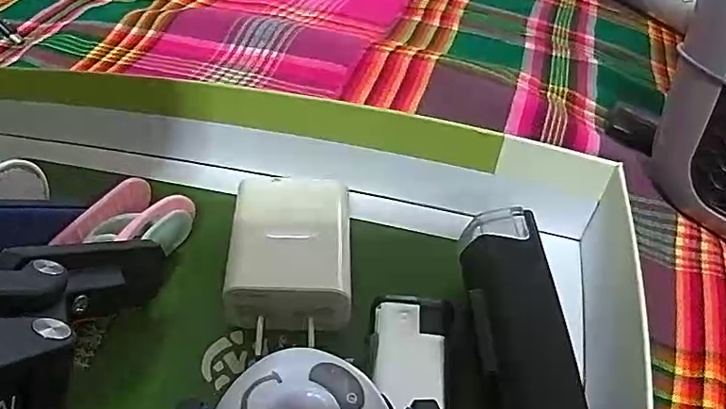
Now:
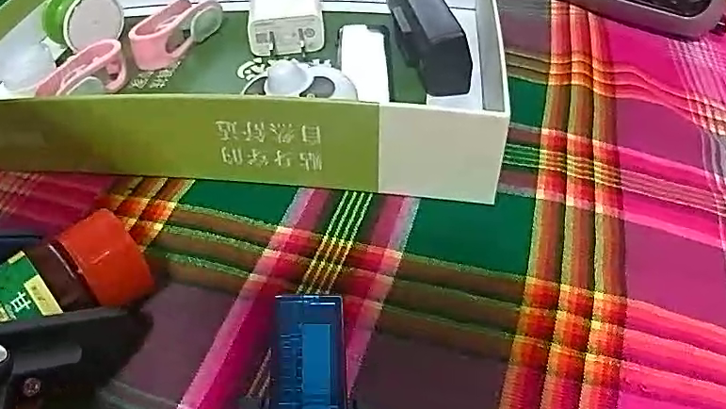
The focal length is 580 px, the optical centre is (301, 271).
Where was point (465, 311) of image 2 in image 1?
out of view
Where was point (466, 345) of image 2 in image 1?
out of view
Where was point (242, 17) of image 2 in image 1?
[224, 213]
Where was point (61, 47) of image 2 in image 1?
out of view
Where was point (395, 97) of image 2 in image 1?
out of view
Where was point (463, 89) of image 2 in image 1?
out of view
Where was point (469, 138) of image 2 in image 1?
out of view
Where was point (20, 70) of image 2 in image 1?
out of view
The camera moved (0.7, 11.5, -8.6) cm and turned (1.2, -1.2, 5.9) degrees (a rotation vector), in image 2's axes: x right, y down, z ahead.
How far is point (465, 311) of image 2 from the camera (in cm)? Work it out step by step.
Same point in image 1: out of view, so can't triangulate
Estimated depth ≈ 15.1 cm
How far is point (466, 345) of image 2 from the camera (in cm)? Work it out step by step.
Same point in image 1: out of view, so can't triangulate
Estimated depth ≈ 14.5 cm
